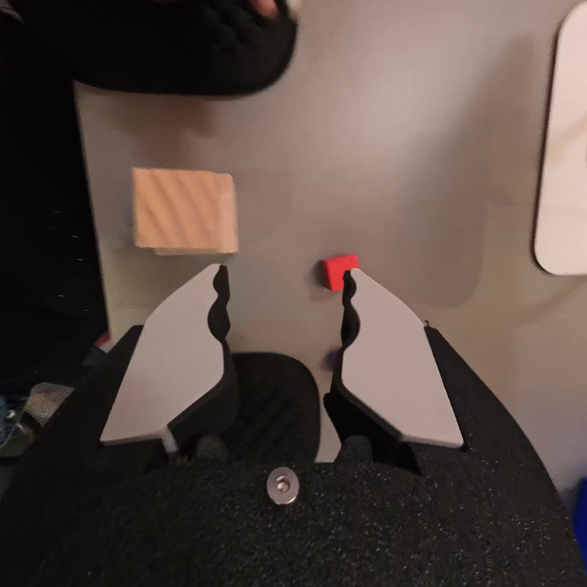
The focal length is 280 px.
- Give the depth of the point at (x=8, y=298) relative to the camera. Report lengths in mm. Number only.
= 218
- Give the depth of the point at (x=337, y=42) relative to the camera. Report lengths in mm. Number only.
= 220
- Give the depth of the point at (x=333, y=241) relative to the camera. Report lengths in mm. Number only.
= 245
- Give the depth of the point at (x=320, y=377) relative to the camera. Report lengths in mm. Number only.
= 263
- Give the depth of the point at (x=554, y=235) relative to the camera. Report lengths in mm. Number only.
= 267
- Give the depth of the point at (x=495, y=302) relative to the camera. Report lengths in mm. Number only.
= 275
